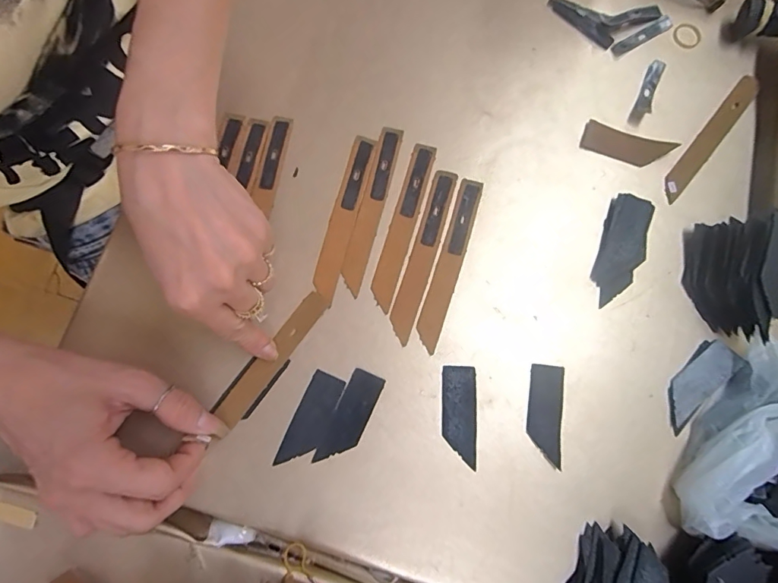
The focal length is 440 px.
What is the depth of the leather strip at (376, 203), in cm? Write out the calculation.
Opposite edges: (395, 129), (349, 290)
True size ≈ 12.0 cm
Size in the image = √((395 - 349)² + (290 - 129)²) = 167 px
Distance from the camera = focal length × true size / size in the image = 440 × 12.0 / 167 = 31.6 cm
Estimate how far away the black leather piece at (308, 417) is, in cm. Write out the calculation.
Opposite edges: (320, 370), (274, 466)
True size ≈ 7.0 cm
Size in the image = √((320 - 274)² + (466 - 370)²) = 106 px
Distance from the camera = focal length × true size / size in the image = 440 × 7.0 / 106 = 29.1 cm
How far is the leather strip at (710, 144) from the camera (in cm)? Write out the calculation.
Opposite edges: (755, 79), (666, 196)
True size ≈ 11.3 cm
Size in the image = √((755 - 666)² + (196 - 79)²) = 147 px
Distance from the camera = focal length × true size / size in the image = 440 × 11.3 / 147 = 33.8 cm
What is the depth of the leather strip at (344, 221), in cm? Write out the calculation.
Opposite edges: (365, 138), (321, 295)
True size ≈ 11.7 cm
Size in the image = √((365 - 321)² + (295 - 138)²) = 163 px
Distance from the camera = focal length × true size / size in the image = 440 × 11.7 / 163 = 31.6 cm
